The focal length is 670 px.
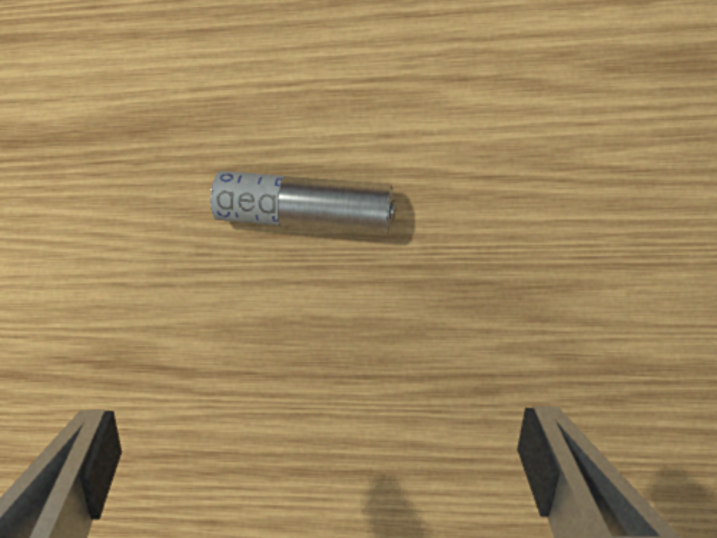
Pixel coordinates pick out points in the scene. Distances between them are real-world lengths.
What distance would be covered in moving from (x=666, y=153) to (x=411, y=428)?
0.339 ft

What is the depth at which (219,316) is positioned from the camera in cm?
20.2

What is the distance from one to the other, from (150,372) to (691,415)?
0.15m

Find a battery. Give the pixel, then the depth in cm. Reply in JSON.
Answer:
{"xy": [302, 202], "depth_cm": 18.3}

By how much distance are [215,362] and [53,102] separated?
0.314 ft

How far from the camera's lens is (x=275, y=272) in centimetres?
19.9

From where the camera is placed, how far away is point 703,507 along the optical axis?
0.19m

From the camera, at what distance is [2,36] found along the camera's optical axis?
0.672 feet

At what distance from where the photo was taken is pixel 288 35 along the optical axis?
196 mm

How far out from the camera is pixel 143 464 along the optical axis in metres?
0.21

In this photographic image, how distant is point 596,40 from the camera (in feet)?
0.61

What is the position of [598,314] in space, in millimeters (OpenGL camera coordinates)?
(66, -12, -191)

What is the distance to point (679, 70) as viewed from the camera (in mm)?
186

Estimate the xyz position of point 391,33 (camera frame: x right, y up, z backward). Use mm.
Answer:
(9, 68, -193)
